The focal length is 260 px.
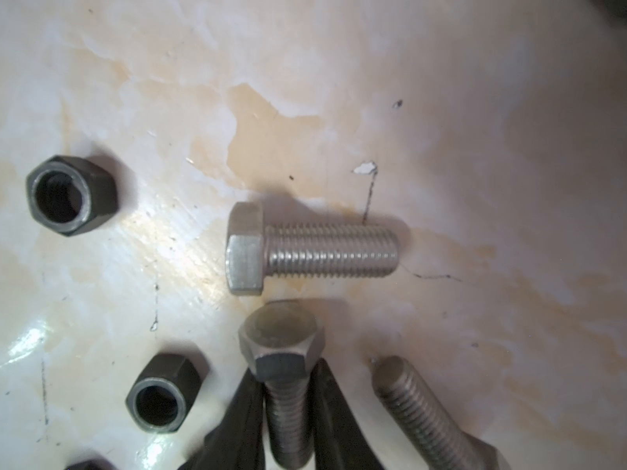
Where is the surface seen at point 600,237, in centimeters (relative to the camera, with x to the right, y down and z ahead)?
(9.5, 0.0, 9.9)

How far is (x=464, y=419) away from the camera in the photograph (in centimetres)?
10.8

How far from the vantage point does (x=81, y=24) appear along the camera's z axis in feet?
0.241

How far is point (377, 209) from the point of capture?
0.091 m

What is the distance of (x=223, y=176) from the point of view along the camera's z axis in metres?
0.085

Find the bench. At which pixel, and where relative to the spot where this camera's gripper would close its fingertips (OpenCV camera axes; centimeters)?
(511, 142), offset (7.4, -7.4, -0.5)

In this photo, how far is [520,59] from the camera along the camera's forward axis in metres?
0.086

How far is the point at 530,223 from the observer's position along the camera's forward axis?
0.096m

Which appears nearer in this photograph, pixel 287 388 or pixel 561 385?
pixel 287 388

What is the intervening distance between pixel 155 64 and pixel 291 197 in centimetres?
5.9

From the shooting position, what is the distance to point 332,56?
81 mm

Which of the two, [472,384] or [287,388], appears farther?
[472,384]

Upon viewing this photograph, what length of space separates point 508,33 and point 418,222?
5.9cm

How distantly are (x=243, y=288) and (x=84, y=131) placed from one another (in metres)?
0.074

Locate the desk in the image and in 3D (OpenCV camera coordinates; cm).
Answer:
(491, 162), at (5.7, -2.2, 9.1)

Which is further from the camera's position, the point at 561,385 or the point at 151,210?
the point at 561,385

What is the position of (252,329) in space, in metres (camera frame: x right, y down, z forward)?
(-0.019, 0.027, 0.080)

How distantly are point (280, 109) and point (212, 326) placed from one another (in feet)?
0.246

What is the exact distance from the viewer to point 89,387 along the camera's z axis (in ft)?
0.314
